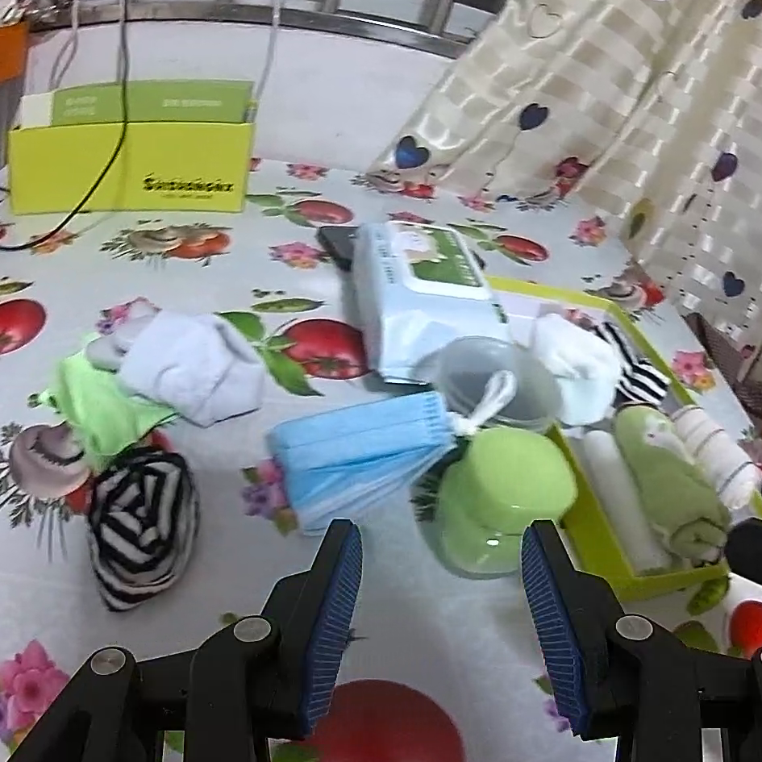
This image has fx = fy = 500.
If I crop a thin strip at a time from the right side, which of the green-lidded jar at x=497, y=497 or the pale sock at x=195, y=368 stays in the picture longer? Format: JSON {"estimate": "the pale sock"}
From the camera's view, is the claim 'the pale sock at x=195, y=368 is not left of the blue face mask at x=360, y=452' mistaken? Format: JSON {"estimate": "yes"}
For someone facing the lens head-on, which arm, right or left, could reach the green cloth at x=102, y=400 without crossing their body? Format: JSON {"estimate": "right"}
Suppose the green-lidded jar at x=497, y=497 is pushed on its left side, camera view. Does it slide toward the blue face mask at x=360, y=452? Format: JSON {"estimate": "no"}
